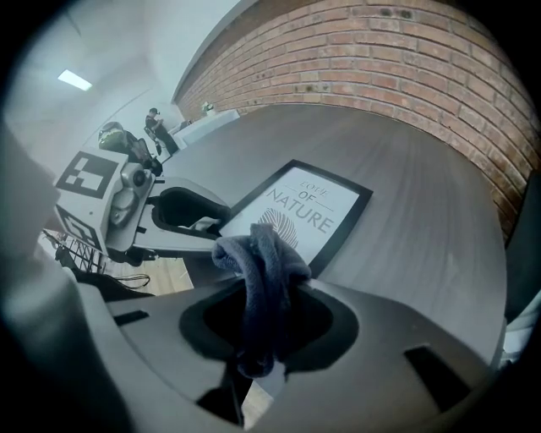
The cloth at pixel (259,253) lies at roughly 89 millimeters from the camera.
The estimated depth of the spot at pixel (236,112) from the camera is 1040 millimeters.
The image puts the spot at pixel (245,140) at a depth of 386 millimeters.
The spot at pixel (248,210) appears at a camera distance of 194 millimeters.
In the depth comparison of the spot at pixel (283,203) and the spot at pixel (262,153), the closer one is the spot at pixel (283,203).
